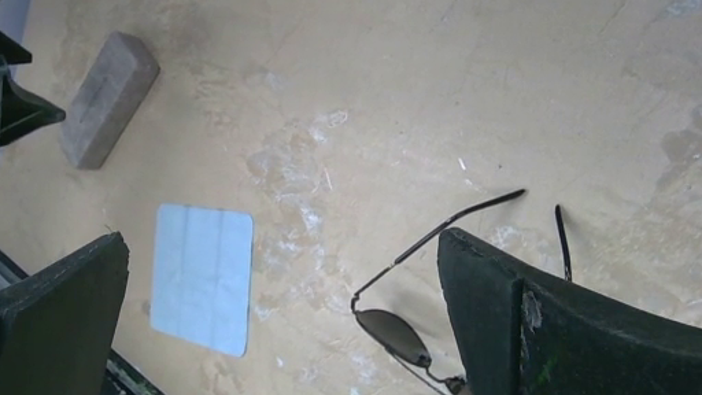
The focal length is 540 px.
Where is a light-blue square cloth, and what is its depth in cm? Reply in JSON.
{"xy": [202, 264], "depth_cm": 54.5}
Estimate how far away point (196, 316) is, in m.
0.547
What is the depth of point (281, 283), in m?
0.484
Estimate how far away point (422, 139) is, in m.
0.410
